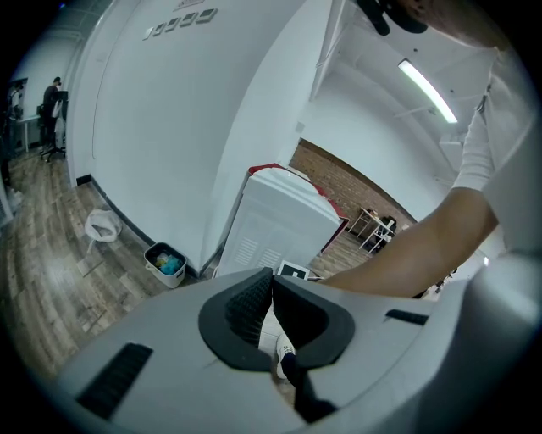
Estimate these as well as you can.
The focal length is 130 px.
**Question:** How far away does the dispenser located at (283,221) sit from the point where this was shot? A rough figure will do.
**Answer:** 349 mm

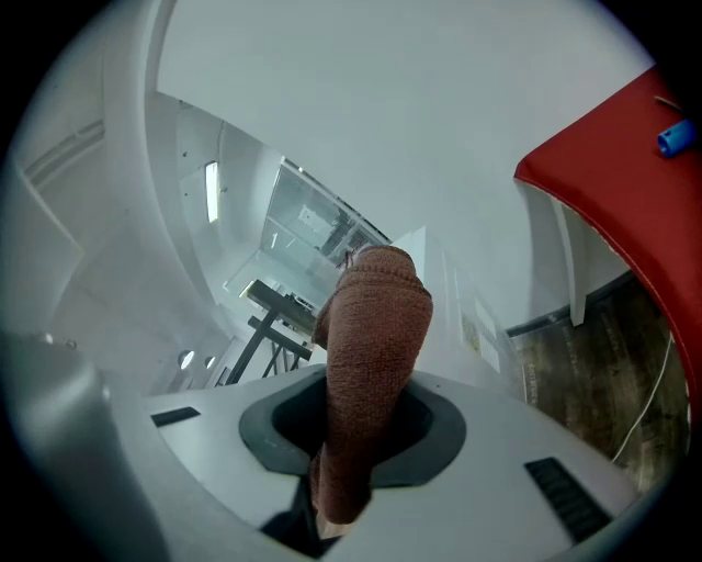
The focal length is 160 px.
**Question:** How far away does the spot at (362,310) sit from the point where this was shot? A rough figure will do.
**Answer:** 75 mm

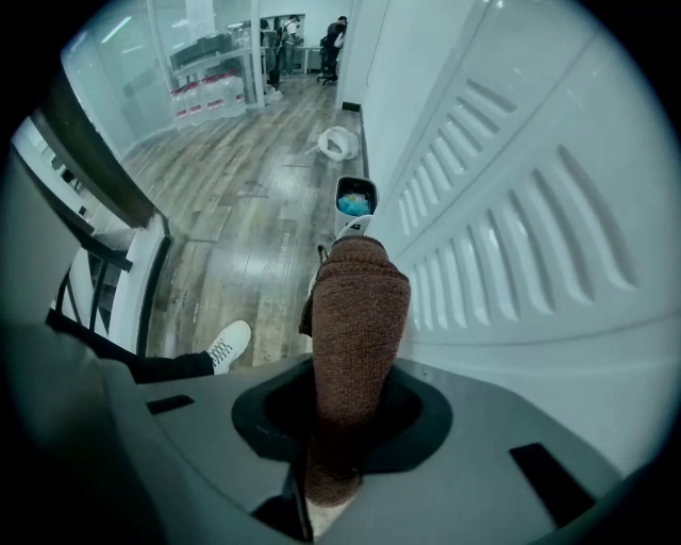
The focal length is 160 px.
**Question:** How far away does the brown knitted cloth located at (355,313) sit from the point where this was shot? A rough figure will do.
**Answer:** 74 mm

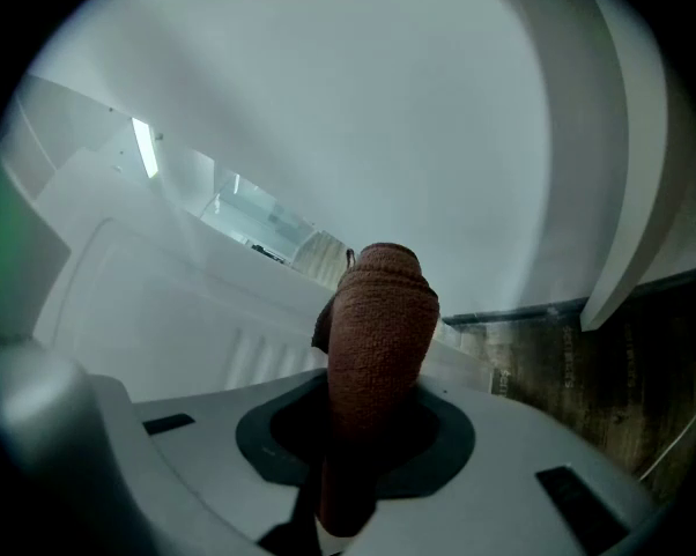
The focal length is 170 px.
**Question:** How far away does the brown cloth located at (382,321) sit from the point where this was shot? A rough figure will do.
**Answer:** 72 mm

